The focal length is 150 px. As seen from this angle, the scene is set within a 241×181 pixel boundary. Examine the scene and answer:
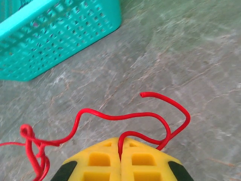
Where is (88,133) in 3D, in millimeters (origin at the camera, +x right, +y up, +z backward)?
(-43, -56, -185)

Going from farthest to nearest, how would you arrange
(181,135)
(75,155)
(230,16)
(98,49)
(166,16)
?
(98,49) → (166,16) → (230,16) → (181,135) → (75,155)

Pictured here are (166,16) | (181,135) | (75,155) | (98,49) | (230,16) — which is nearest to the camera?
(75,155)

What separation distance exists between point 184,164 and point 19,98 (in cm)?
26.4

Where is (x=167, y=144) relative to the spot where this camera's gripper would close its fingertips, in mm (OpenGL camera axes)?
(47, -22, -58)

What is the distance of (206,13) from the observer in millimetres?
183

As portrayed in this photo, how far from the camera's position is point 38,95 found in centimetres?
23.6

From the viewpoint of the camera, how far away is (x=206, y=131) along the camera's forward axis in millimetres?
144

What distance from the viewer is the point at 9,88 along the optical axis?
265 mm

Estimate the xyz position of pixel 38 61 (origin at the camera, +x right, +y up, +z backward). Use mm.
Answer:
(-117, 40, -206)

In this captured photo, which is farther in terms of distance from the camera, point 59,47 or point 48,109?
point 48,109

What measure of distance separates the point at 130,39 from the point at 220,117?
147 mm

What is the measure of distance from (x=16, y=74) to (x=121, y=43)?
0.161 meters

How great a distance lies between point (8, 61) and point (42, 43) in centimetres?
4.8

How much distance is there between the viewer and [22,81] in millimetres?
259

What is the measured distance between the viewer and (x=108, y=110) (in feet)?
0.612

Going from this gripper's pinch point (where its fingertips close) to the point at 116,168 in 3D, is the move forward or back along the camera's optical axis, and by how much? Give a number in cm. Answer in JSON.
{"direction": "back", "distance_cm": 3.4}

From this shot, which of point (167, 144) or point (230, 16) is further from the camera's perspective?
point (230, 16)

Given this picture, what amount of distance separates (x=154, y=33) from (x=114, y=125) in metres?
0.133

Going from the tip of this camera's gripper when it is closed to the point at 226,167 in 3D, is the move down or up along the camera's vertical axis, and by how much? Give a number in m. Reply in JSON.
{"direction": "down", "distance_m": 0.035}

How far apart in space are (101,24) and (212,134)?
0.179 meters

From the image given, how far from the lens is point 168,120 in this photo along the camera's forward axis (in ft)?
0.521

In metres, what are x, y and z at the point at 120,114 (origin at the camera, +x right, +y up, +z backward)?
(-0.001, -0.031, -0.179)

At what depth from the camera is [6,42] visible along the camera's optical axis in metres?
0.151

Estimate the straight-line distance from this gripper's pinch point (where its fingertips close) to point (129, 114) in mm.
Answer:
68

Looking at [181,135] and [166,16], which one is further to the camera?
[166,16]

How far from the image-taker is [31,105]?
233 millimetres
